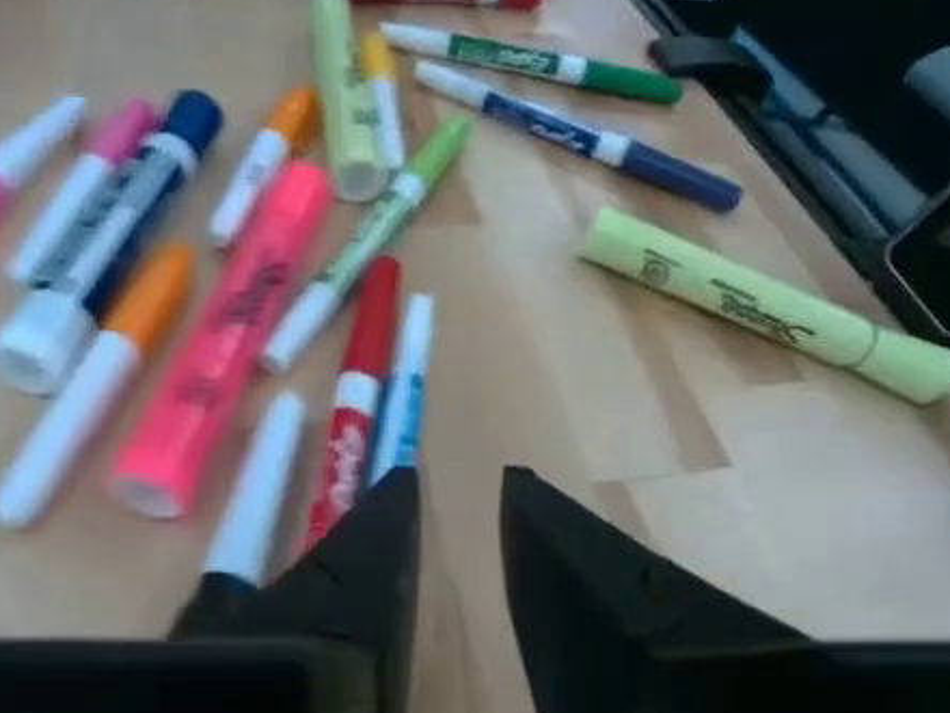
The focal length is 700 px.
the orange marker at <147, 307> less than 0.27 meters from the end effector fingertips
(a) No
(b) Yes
(b)

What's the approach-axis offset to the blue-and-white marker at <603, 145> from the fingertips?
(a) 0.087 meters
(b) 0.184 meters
(b)

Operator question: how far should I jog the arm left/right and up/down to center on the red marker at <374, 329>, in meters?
0.017 meters to the left, then 0.004 meters up

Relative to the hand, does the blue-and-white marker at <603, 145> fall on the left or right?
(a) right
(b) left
(a)

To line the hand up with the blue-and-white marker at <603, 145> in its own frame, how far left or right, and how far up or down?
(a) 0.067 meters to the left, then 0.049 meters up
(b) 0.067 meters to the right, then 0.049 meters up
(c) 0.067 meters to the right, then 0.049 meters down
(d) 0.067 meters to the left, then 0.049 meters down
(b)

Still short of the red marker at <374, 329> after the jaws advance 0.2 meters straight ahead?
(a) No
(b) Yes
(a)

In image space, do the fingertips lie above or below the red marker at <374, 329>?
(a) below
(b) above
(a)

